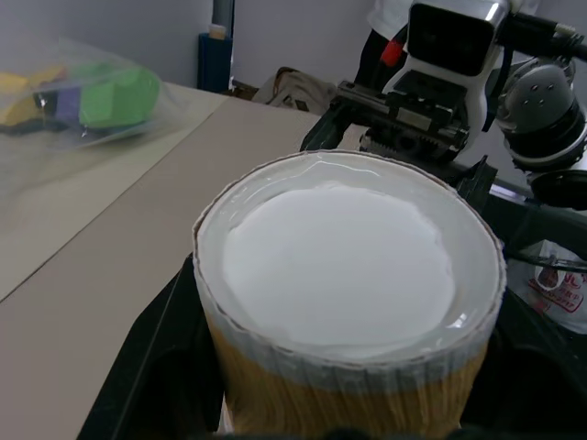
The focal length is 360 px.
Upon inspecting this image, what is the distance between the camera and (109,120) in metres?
0.438

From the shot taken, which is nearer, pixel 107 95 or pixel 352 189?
pixel 352 189

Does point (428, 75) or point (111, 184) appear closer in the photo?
point (428, 75)

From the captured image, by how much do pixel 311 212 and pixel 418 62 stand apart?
0.162 metres

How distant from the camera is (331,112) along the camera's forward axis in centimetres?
20.4

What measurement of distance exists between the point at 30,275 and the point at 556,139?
439 millimetres

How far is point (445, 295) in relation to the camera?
6.0cm

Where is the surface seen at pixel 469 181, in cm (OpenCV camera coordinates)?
(8.7, -1.9, 17.9)

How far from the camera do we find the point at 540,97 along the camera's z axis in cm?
27.2

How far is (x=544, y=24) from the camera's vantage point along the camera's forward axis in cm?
17.5

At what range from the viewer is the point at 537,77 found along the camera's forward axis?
263mm

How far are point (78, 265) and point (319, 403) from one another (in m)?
0.312

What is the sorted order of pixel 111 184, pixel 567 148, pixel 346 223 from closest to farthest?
pixel 346 223 → pixel 567 148 → pixel 111 184

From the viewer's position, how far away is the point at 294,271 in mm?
63

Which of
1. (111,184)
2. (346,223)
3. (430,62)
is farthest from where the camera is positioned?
(111,184)

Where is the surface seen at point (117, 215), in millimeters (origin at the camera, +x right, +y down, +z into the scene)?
(-178, -5, 367)

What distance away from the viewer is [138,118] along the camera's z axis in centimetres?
47.1

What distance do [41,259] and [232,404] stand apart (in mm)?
309

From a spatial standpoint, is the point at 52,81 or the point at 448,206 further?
the point at 52,81

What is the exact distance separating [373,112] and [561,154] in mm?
203

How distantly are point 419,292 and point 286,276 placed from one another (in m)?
0.022

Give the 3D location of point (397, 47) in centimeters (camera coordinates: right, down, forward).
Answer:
(6.4, -10.7, 22.1)

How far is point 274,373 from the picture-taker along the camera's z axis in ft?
0.185
